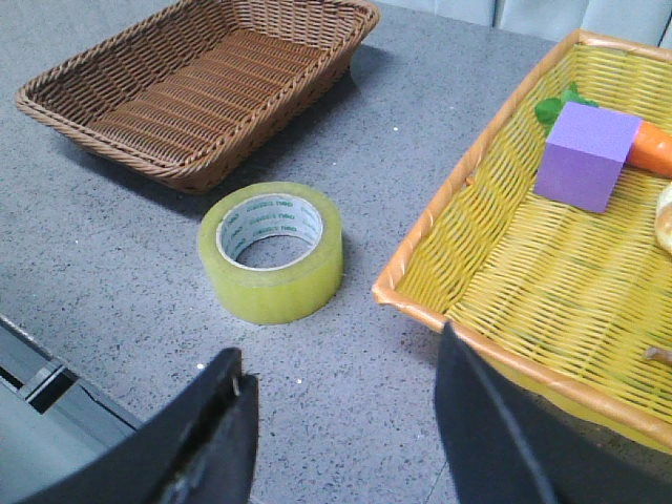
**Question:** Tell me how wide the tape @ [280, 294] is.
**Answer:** 10.5cm

